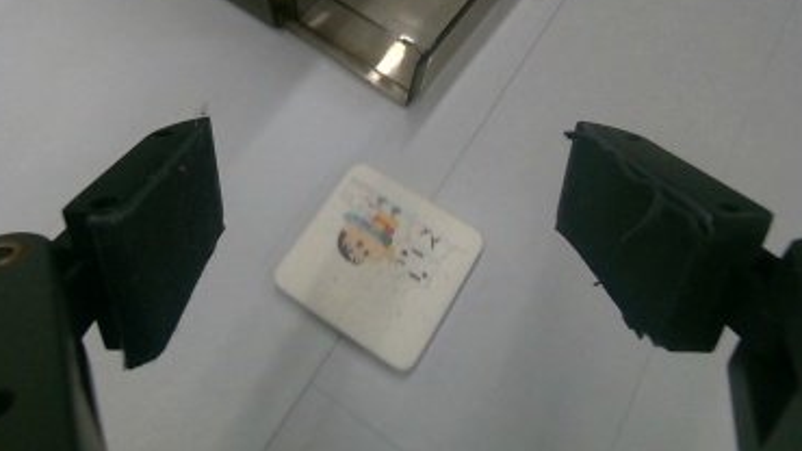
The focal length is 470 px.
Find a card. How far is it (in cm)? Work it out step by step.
Position in the image: (380, 263)
Edges: (313, 217), (448, 307)
Size in pixels = √((448 - 313)² + (307 - 217)²) = 162 px
Actual size ≈ 5.8 cm
Distance = focal length × actual size / size in pixels = 470 × 5.8 / 162 = 16.8 cm
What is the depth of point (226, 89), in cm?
20.2
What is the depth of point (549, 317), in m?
0.17
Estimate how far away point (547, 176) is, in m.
0.19
